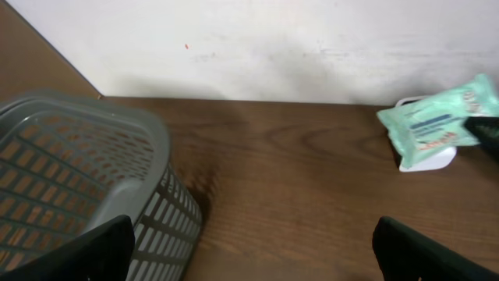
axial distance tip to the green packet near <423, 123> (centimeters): 22.9
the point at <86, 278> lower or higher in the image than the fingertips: lower
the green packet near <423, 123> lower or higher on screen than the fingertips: higher
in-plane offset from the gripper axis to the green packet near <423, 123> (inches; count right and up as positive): 8.7, -2.0
